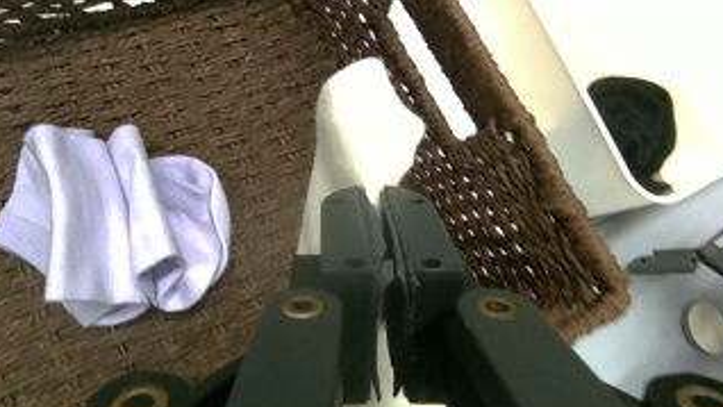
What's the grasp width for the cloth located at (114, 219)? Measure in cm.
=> Approx. 7.7cm
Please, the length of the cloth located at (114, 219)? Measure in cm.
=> Approx. 11.4cm
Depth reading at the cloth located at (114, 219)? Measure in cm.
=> Approx. 22.9cm
